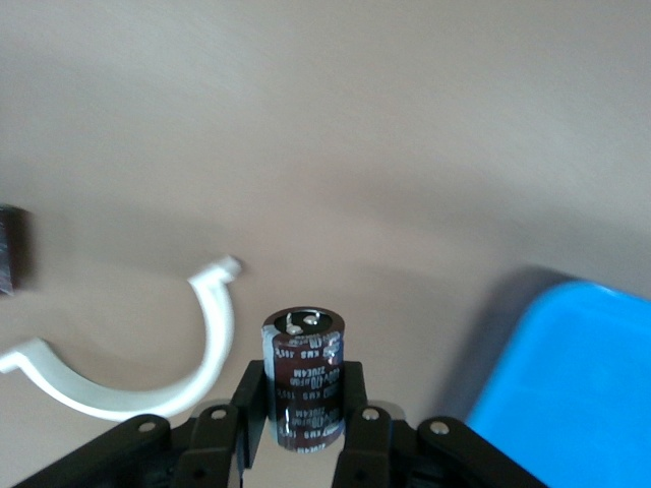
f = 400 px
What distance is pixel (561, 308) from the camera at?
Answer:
In this image, the depth of pixel (561, 308) is roughly 30.0 centimetres.
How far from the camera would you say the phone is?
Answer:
This image doesn't seem to have a phone in it.
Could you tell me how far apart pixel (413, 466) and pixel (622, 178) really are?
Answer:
From pixel (413, 466) to pixel (622, 178) it is 26.9 centimetres.
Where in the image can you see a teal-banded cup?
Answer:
I don't see a teal-banded cup.
